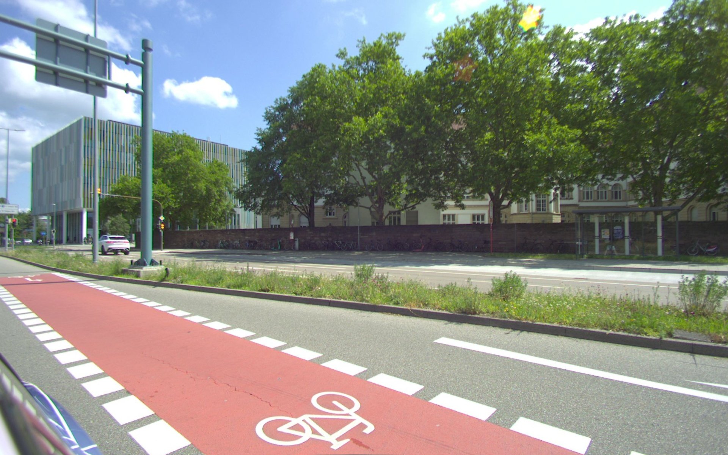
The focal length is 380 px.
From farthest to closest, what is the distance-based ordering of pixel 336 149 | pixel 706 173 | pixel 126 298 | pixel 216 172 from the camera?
pixel 216 172 > pixel 336 149 > pixel 706 173 > pixel 126 298

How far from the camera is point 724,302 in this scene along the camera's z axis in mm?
5427

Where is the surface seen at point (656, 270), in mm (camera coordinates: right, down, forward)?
(12023, 1741, 15258)

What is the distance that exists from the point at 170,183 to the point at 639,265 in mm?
49173

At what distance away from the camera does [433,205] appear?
38.8 meters

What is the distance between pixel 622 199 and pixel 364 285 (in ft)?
221

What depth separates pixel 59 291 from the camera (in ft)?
32.5

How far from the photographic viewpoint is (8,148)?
126 feet

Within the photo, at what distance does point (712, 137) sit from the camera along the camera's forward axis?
20552 millimetres

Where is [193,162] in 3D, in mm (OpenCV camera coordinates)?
(-21156, -8042, 48701)

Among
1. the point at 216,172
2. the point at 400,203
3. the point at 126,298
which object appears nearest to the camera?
the point at 126,298

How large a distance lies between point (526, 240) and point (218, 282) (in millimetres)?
24816

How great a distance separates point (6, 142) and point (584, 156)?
51.0 meters

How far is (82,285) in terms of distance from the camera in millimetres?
11157

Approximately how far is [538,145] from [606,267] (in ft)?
26.0

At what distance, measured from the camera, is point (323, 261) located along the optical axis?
1035 inches

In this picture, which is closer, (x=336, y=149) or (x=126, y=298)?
(x=126, y=298)

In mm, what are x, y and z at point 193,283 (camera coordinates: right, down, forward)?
(-4301, 1450, 9884)

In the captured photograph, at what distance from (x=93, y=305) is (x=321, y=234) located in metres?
28.6

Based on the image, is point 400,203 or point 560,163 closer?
point 560,163

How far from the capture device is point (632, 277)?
1414 cm

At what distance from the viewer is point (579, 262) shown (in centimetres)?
1828

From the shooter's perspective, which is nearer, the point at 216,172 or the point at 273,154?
the point at 273,154
